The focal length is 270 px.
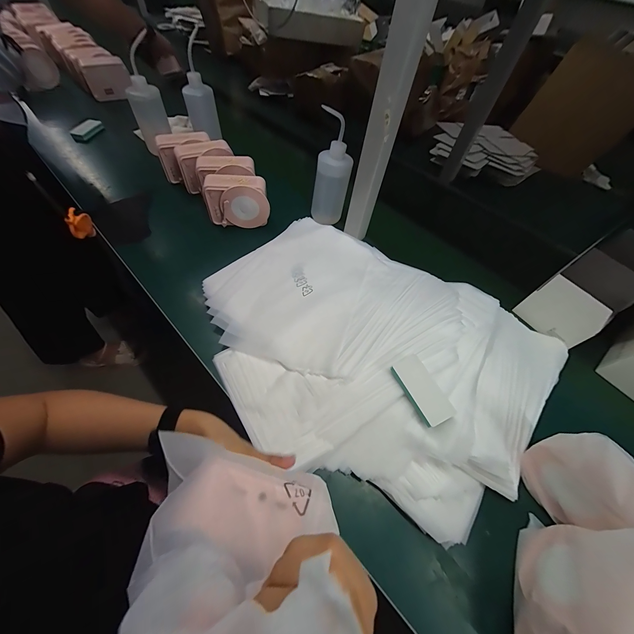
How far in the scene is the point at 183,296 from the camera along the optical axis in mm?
723

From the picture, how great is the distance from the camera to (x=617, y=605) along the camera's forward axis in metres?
0.236

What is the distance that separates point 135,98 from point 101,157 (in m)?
0.364

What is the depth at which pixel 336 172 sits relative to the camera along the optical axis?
0.557 metres

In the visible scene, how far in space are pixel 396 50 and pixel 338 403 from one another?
0.486m

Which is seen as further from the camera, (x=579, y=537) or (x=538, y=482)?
(x=538, y=482)

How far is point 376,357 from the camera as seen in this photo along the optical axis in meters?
0.405

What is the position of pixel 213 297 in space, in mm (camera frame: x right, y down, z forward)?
(-191, -36, 493)

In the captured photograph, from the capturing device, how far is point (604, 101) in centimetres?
107.7

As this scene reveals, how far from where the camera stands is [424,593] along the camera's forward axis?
31.2 cm

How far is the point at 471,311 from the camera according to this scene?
18.06 inches

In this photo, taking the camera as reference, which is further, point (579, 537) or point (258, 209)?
point (258, 209)

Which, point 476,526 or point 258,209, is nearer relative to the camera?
point 476,526

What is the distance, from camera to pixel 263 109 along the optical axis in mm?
1043

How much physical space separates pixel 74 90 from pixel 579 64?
184.1 cm

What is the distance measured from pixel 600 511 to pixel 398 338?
290 millimetres

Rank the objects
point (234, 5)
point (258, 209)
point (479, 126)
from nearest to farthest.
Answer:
1. point (258, 209)
2. point (479, 126)
3. point (234, 5)

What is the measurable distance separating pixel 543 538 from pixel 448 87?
1.763 metres

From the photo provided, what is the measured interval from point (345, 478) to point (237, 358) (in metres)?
0.238

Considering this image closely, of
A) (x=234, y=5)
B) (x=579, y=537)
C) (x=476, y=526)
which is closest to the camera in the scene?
(x=579, y=537)

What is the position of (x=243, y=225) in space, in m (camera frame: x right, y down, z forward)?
(-0.169, -0.209, 0.609)

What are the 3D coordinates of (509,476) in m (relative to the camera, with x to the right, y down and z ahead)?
(0.255, 0.212, 0.354)

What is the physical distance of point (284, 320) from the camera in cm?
47.2
